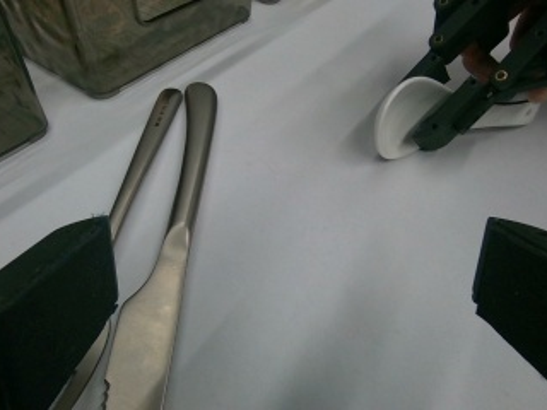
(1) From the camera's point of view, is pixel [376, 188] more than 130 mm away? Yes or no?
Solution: Yes
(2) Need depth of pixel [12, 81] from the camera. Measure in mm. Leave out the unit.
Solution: 158
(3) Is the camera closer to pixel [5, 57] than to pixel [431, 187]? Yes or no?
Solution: Yes
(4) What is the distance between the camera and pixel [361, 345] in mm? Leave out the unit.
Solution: 138
